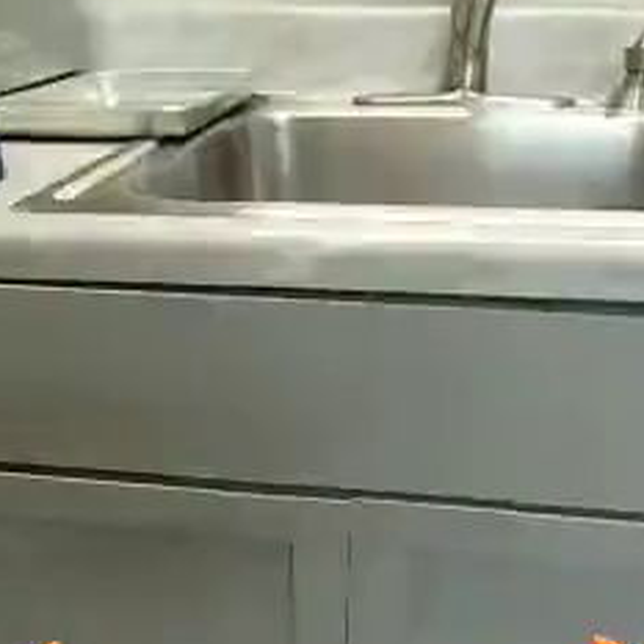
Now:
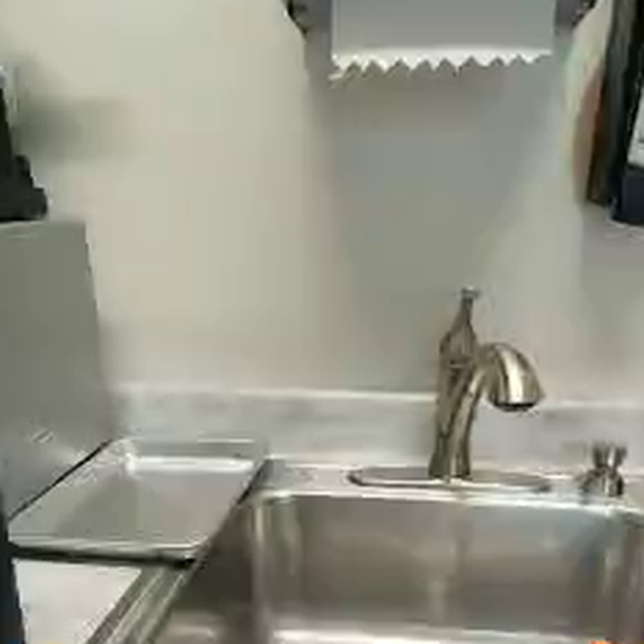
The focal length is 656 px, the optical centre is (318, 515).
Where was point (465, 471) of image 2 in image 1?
[482, 84]
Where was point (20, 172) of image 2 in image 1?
out of view
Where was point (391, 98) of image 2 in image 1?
out of view
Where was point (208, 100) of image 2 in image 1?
out of view
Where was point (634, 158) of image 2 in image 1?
out of view
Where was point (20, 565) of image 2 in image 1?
out of view
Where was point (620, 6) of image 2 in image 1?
out of view
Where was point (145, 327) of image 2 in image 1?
out of view
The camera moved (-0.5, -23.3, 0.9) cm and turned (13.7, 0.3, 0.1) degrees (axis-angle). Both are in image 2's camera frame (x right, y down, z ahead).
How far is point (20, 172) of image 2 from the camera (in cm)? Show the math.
In image 1: out of view, so can't triangulate
Estimated depth ≈ 66.8 cm
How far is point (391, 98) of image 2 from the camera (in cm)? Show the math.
In image 1: out of view, so can't triangulate
Estimated depth ≈ 72.5 cm
